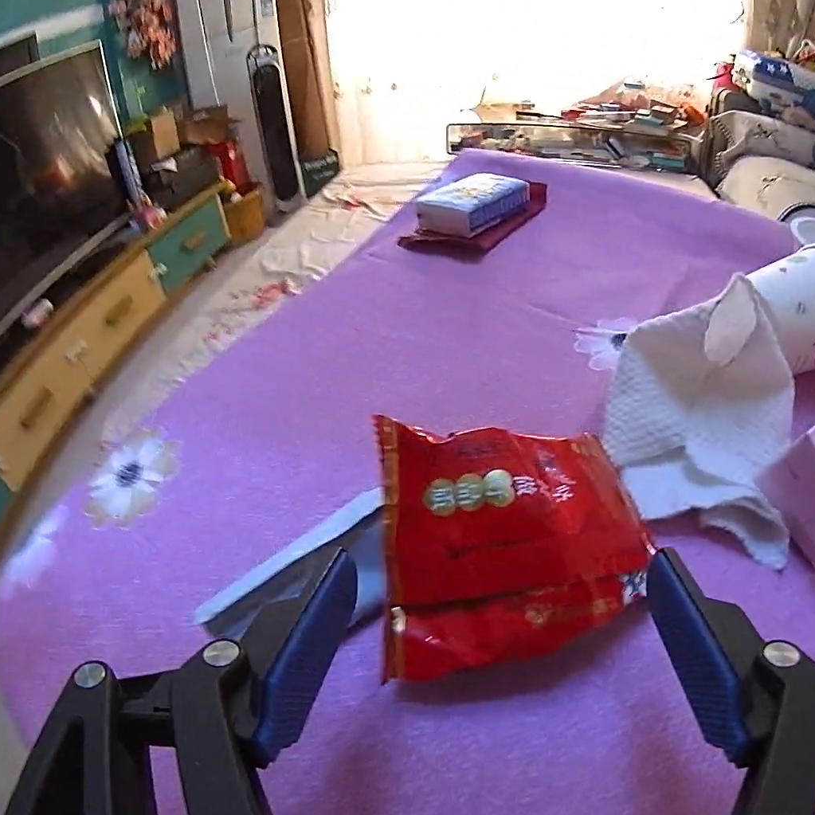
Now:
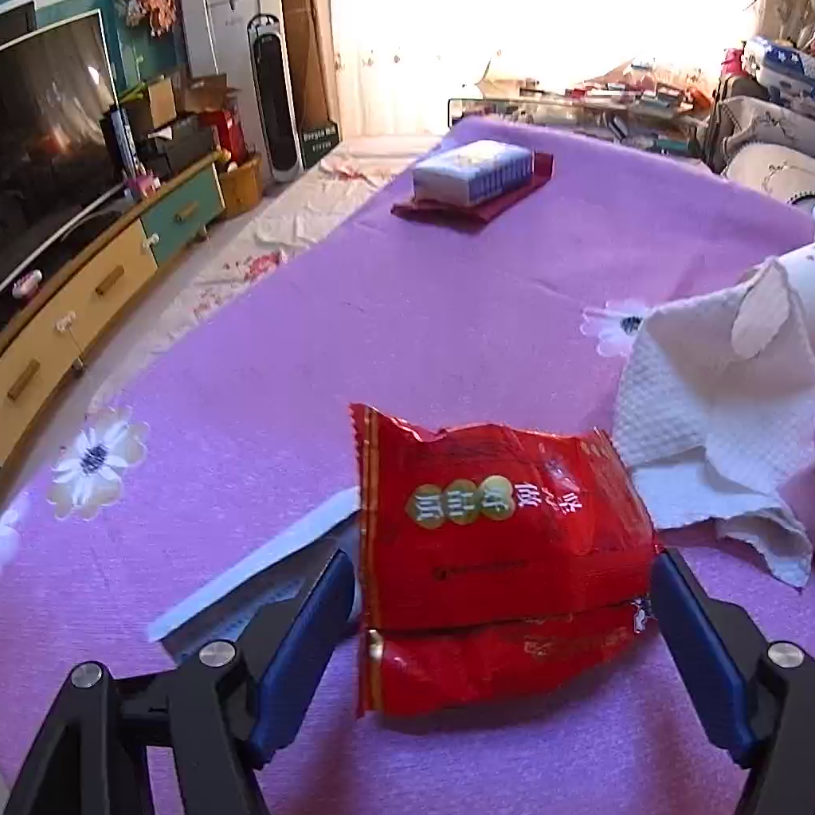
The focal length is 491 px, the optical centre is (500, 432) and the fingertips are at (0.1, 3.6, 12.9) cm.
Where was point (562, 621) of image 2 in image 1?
[558, 592]
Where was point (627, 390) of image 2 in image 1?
[615, 399]
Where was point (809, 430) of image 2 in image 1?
[785, 427]
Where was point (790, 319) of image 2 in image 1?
[759, 327]
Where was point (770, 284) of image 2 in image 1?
[738, 297]
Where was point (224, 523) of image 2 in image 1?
[256, 526]
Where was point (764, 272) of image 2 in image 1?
[731, 286]
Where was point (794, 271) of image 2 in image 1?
[765, 283]
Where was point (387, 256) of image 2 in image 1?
[395, 285]
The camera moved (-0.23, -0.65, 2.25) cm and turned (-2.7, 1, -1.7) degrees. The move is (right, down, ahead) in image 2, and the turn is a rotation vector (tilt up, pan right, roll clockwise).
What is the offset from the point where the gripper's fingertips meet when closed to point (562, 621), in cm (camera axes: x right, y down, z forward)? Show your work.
Same point in image 1: (558, 592)
Lens distortion: small
Corrected for the turn = (558, 592) rotated by (2.7, -1, 1.7) degrees = (544, 568)
Parallax in y = 568 - 621 = -53 px
Pixels from centre = 568 - 432 = 136 px
Depth = (focal length * move down - pixels from centre * move ahead) / parallax = (491 * (-0.65) - 136 * 2.25) / (-53) = (-319.15 - 306) / (-53) = -625.15 / (-53) = 11.8 cm
Right of the camera ~ 1.6 cm
Down from the camera ~ 4.8 cm
From the fingertips = (right, down, depth) - fingertips = (1.6, 4.8, 11.8) - (0.1, 3.6, 12.9) = (1.5, 1.2, -1.1) cm
Between the fingers? yes
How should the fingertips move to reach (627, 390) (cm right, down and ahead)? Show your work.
Same point in image 1: (615, 399)
Lens distortion: small
Corrected for the turn = (615, 399) rotated by (2.7, -1, 1.7) degrees = (608, 379)
Parallax in x = 608 - 627 = -19 px
Pixels from centre = 608 - 500 = 108 px
Depth = (focal length * move right - pixels from centre * move ahead) / parallax = (491 * (-0.23) - 108 * 2.25) / (-19) = (-112.93 - 243) / (-19) = -355.93 / (-19) = 18.7 cm
Right of the camera ~ 5.0 cm
Down from the camera ~ -1.6 cm
From the fingertips = (right, down, depth) - fingertips = (5.0, -1.6, 18.7) - (0.1, 3.6, 12.9) = (4.9, -5.2, 5.8) cm
Between the fingers? no
